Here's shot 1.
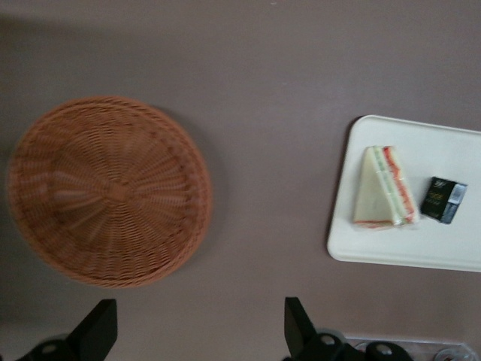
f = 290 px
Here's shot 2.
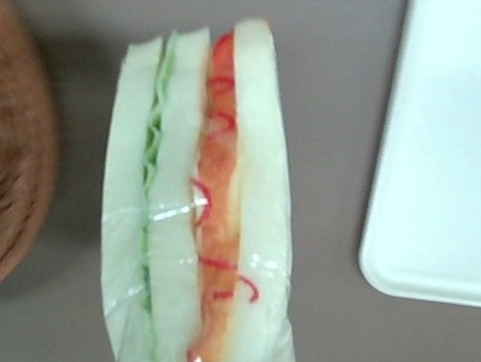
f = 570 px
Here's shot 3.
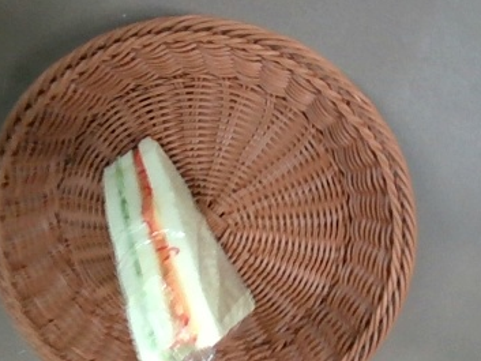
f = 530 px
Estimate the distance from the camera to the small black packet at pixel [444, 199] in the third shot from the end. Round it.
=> 0.50m
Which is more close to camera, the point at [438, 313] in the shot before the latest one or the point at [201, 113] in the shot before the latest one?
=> the point at [201, 113] in the shot before the latest one
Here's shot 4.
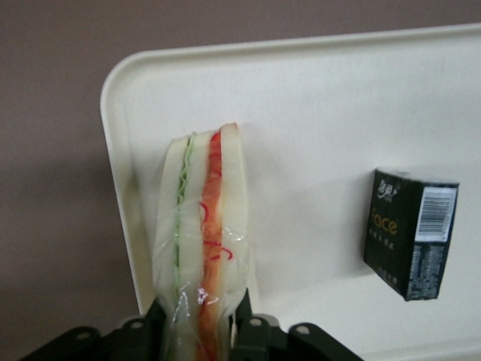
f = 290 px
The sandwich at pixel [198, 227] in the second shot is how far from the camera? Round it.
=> 0.14m
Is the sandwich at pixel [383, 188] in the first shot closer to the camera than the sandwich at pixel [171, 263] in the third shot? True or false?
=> false
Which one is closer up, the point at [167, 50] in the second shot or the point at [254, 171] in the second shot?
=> the point at [254, 171] in the second shot
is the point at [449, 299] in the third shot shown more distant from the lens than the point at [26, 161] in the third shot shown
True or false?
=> true
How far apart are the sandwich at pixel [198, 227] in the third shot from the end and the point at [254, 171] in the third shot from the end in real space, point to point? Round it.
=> 0.02m
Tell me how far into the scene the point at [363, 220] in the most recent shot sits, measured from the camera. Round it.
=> 0.22m
